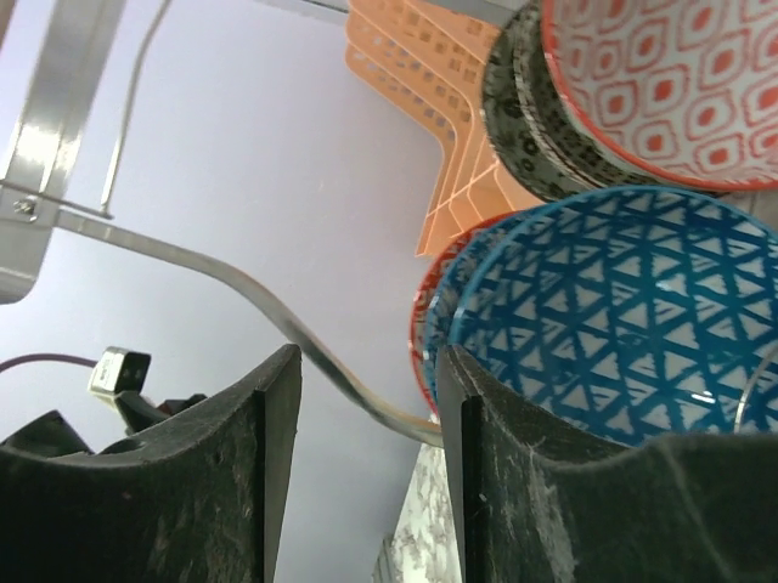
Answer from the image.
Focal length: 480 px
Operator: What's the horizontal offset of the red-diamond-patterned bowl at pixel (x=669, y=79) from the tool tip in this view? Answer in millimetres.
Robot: Something like 121 millimetres right.
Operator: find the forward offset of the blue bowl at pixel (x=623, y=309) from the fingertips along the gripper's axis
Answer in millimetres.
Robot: 35 millimetres ahead.
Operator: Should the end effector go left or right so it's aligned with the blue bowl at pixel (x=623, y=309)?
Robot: Looks like right.
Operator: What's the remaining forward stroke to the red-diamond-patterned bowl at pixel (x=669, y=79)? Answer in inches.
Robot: 4.2 inches in the pointing direction.
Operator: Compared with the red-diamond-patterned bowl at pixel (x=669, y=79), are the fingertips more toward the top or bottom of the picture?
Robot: The fingertips are nearer the bottom of the picture than the red-diamond-patterned bowl at pixel (x=669, y=79).
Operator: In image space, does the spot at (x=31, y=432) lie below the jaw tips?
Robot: Yes.
